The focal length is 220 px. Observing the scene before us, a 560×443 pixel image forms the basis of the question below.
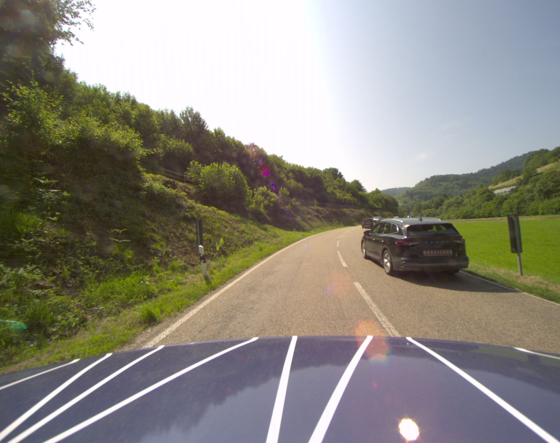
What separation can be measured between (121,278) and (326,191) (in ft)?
178

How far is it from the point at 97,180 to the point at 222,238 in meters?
4.86

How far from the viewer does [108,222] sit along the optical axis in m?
6.65

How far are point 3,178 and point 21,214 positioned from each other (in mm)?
1048

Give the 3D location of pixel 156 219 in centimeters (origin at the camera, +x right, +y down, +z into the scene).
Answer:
(-443, -7, 840)

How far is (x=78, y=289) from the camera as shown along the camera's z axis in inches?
179

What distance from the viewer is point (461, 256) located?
377cm

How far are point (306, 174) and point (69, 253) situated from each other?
5111 centimetres

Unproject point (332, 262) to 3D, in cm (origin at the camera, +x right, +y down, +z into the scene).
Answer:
(208, 158, 842)

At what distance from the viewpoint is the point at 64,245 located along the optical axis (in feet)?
16.3

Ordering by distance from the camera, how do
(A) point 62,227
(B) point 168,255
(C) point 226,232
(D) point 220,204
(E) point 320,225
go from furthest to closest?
(E) point 320,225
(D) point 220,204
(C) point 226,232
(B) point 168,255
(A) point 62,227

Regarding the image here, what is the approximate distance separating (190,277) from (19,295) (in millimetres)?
3360

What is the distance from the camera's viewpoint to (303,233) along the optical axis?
81.3 ft

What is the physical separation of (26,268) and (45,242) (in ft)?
2.38

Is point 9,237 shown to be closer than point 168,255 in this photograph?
Yes

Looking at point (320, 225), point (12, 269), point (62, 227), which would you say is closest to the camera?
point (12, 269)

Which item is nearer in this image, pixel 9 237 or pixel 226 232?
pixel 9 237

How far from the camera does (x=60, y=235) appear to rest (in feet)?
16.9

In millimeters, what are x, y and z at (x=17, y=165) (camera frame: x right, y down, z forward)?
(-5986, -1288, 5578)

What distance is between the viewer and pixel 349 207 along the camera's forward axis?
213 ft

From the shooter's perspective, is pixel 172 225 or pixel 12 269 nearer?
pixel 12 269

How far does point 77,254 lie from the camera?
5.06 meters

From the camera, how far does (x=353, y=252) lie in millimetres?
10940
